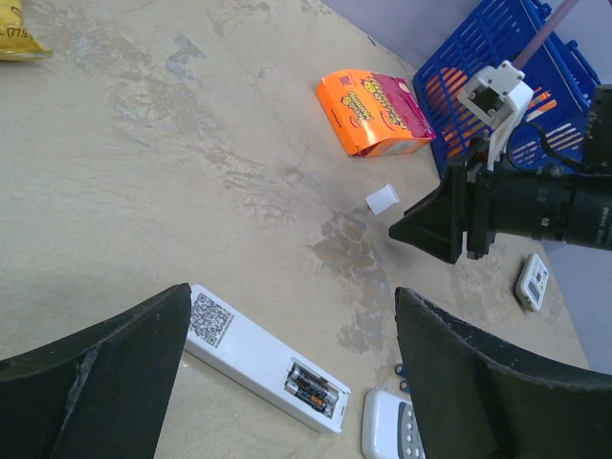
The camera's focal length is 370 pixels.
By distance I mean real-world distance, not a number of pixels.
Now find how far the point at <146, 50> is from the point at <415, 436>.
Best guess: 40.8 cm.
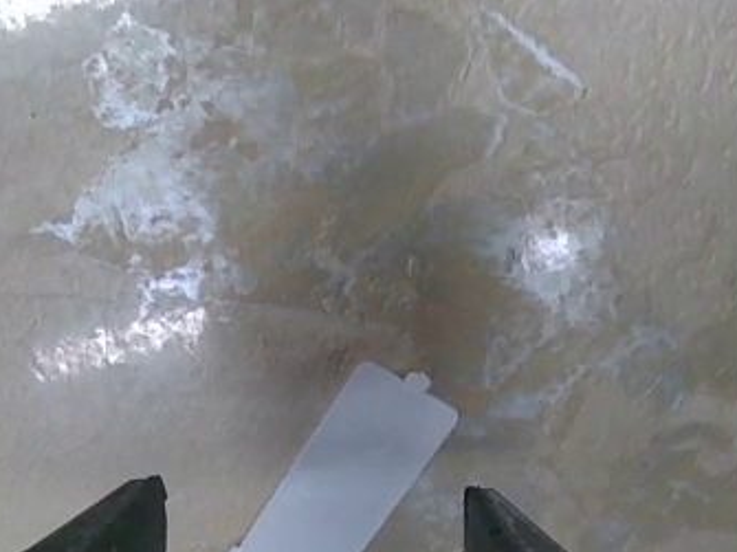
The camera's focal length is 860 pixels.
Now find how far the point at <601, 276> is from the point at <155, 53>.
Best guess: 9.2 cm.
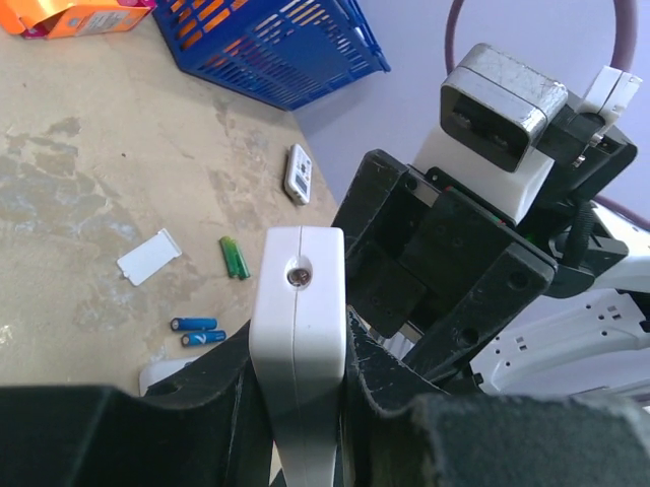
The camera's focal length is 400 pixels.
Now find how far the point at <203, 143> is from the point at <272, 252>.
Best guess: 41.0 cm.
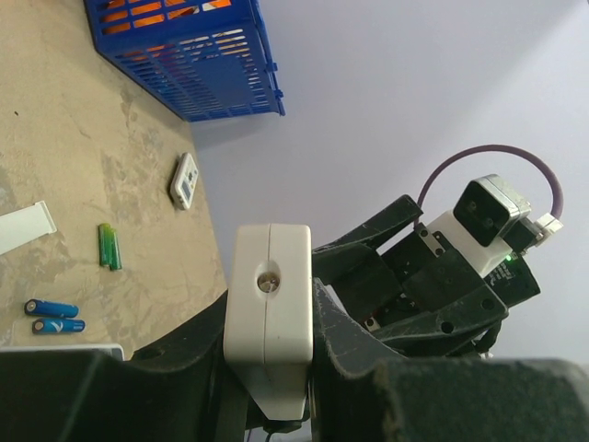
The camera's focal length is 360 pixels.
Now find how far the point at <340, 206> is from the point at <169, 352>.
Best guess: 74.1 cm.
